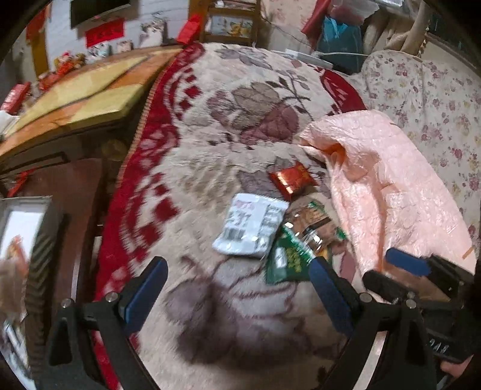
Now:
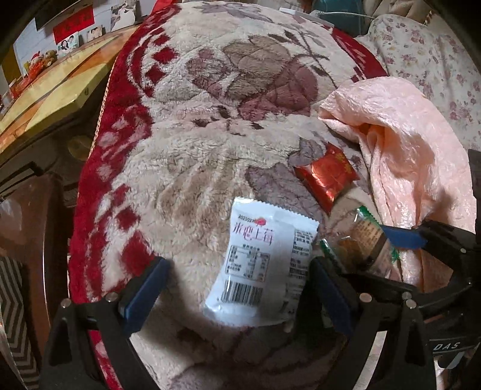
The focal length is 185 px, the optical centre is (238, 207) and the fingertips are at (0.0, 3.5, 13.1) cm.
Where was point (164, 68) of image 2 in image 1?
[191, 101]
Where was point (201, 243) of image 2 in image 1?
[205, 206]
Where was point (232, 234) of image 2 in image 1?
[232, 206]
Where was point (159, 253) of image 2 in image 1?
[180, 208]
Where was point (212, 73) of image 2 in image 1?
[223, 109]
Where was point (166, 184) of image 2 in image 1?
[188, 174]
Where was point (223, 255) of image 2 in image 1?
[218, 214]
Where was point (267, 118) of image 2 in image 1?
[258, 144]
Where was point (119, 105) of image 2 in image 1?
[157, 122]
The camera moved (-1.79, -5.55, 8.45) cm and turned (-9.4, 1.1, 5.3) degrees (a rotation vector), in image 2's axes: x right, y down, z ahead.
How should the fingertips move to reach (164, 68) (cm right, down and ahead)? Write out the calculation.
In image 1: (191, 101)
Lens distortion: too large to triangulate
Depth ≈ 16.3 cm
Right of the camera ≈ -8.8 cm
Down from the camera ≈ -16.8 cm
Offset = (right, down, depth) - fingertips = (-8.8, -16.8, 16.3) - (0.0, 3.5, 13.1) = (-8.8, -20.3, 3.2) cm
Between the fingers? no
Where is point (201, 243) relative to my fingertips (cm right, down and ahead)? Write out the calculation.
In image 1: (205, 206)
Lens distortion: small
Without the rotation = (205, 206) rotated by (9.4, -1.1, -5.3) degrees = (199, 179)
Shift in y = 179 - 243 = -64 px
Pixels from centre = 179 - 207 = -28 px
Depth = (focal length * move down - pixels from centre * move ahead) / shift = (185 * (-5.55) - (-28) * 8.45) / (-64) = (-1026.75 - (-236.6)) / (-64) = -790.15 / (-64) = 12.3 cm
Right of the camera = (x - centre x) * depth / focal length = (201 - 238) * 12.3 / 185 = -2.5 cm
Down from the camera = (y - centre y) * depth / focal length = (243 - 207) * 12.3 / 185 = 2.4 cm
Offset = (right, down, depth) - fingertips = (-2.5, 2.4, 12.3) - (0.0, 3.5, 13.1) = (-2.5, -1.1, -0.8) cm
Between the fingers? maybe
